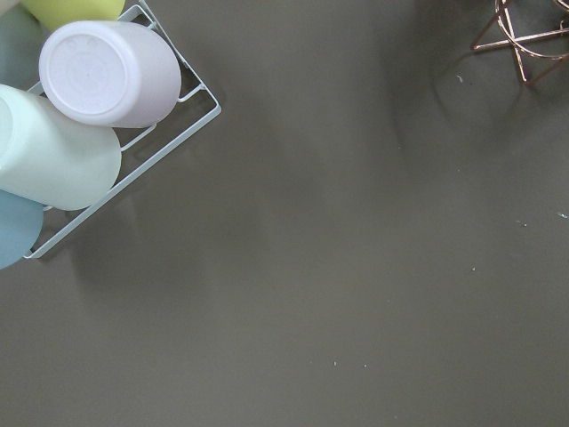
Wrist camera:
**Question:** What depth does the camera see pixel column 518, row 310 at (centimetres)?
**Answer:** Maybe 36.8cm.

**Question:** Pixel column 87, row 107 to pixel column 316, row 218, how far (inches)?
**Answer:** Approximately 8.4in.

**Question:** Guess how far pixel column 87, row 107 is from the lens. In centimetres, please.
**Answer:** Approximately 24.2cm.

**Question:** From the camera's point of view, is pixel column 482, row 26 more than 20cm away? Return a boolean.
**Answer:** True

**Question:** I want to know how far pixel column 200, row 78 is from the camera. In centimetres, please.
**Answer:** Close to 40.0cm.

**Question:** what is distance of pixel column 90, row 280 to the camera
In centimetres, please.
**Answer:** It's roughly 39.0cm from the lens.

